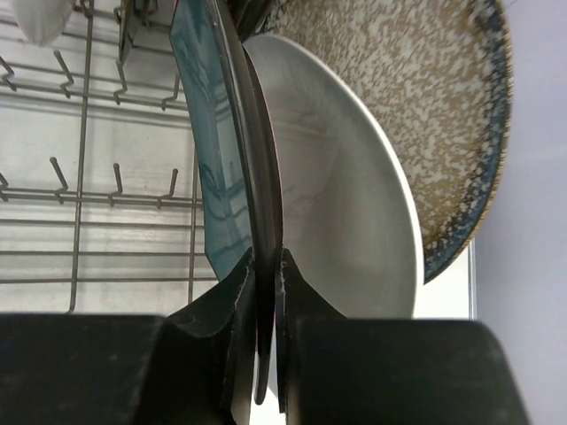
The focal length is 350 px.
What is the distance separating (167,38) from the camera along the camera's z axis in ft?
1.251

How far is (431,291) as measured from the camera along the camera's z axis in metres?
0.507

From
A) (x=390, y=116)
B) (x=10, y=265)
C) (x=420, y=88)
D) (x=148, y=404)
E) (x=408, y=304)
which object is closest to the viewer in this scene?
(x=148, y=404)

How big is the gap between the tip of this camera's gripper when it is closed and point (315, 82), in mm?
106

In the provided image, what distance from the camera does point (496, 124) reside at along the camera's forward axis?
0.166m

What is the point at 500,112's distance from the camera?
0.163 meters

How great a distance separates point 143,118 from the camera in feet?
1.258

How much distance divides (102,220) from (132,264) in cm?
5.6

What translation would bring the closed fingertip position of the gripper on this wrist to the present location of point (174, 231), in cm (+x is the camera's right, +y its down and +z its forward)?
(-11.4, -0.1, 23.4)

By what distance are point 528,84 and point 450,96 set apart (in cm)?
42.4

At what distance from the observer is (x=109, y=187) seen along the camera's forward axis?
1.200ft

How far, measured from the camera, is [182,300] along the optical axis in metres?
0.389

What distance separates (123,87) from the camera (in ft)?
1.195

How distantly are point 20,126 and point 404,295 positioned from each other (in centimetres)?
38.7

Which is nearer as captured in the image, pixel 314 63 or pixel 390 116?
pixel 314 63

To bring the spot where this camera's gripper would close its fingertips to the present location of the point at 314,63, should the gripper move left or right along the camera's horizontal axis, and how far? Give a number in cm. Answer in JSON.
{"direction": "right", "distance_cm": 2.3}

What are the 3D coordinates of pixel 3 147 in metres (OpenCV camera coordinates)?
(-0.271, -0.068, 0.333)

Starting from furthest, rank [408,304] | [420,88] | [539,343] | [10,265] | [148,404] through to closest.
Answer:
[539,343] → [10,265] → [420,88] → [408,304] → [148,404]

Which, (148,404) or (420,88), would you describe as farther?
(420,88)

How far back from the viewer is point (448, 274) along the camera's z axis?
0.518 meters

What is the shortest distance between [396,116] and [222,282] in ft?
0.591

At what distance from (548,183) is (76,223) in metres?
0.592

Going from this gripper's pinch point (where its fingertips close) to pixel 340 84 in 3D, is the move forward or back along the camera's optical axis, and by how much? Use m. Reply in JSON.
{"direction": "forward", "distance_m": 0.022}

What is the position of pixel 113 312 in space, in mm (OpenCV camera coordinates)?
(-180, 100, 365)

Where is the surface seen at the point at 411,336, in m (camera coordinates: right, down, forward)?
(0.012, 0.011, 0.033)

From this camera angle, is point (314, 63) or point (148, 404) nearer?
point (148, 404)

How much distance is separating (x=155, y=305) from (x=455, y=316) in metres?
0.426
